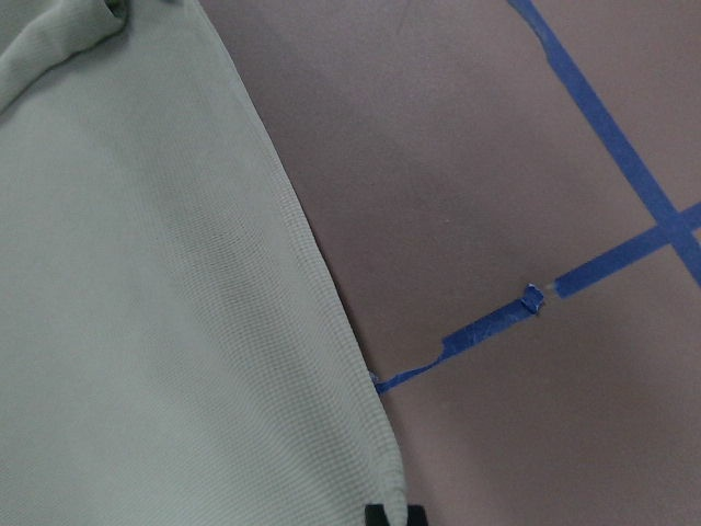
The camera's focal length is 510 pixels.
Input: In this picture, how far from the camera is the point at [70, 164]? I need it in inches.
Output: That's 11.3 inches.
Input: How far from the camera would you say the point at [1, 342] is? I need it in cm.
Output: Looks like 29.2 centimetres.
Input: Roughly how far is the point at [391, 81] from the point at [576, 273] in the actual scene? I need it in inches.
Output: Best guess: 5.4 inches.
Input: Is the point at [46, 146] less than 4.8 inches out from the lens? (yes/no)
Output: No
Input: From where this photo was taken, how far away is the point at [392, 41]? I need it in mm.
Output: Looks like 277 millimetres.
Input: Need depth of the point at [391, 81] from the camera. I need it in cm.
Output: Its depth is about 27.4 centimetres.
